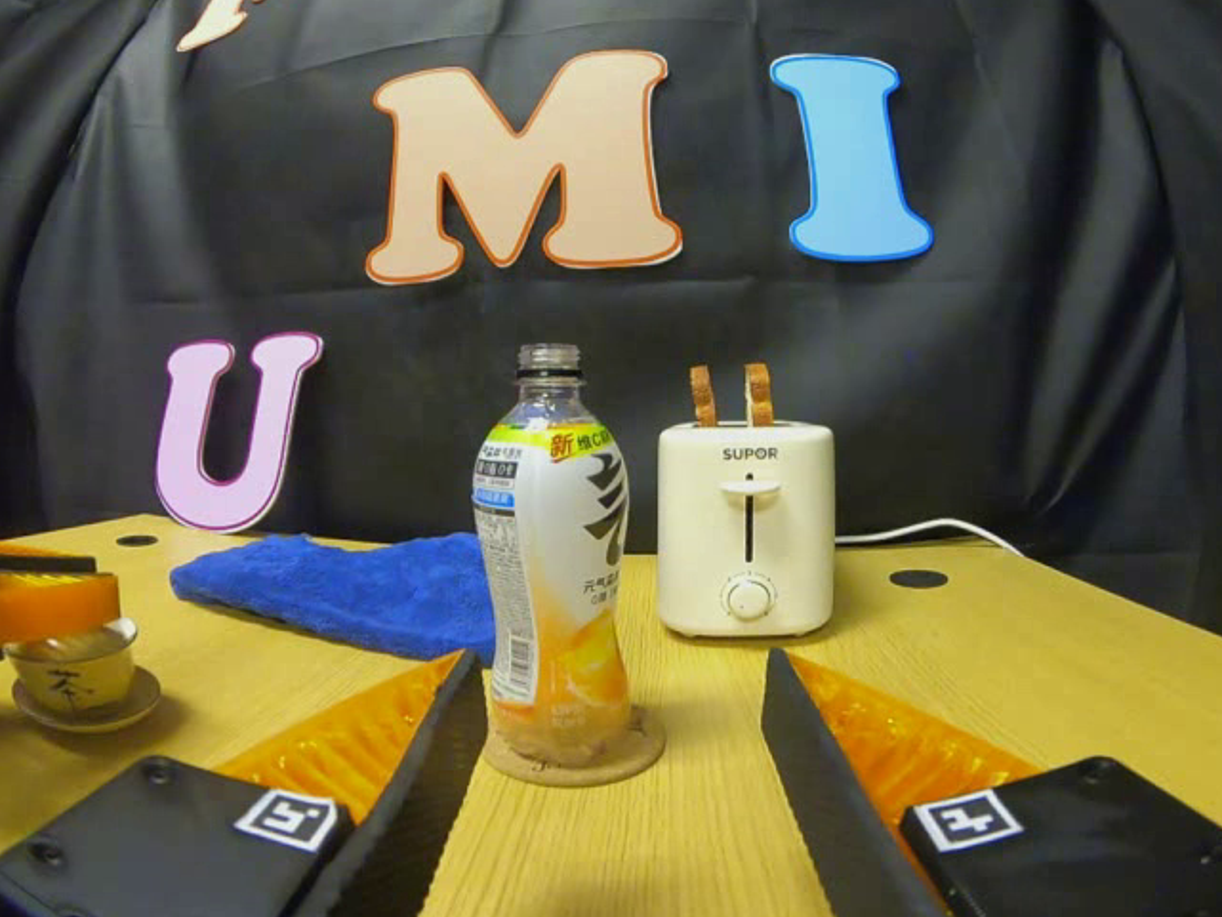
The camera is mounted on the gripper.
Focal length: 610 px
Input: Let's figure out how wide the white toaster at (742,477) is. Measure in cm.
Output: 12.2 cm.
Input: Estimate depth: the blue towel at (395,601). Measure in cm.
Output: 40.4 cm.
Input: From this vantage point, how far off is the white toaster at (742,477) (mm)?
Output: 400 mm.
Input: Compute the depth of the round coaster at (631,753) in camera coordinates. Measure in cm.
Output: 25.2 cm.
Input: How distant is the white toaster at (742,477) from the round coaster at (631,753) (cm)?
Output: 21.4 cm.
